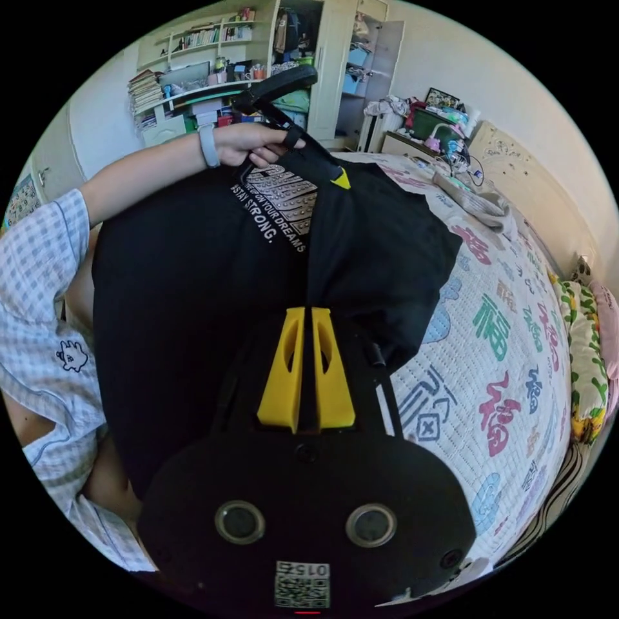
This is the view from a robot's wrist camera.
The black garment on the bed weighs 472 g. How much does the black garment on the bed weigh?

The black garment weighs 472 g.

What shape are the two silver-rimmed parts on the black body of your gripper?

Round

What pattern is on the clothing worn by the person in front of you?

Blue and white checks

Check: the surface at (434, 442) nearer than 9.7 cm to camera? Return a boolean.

False

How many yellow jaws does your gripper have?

Your gripper has two yellow jaws.

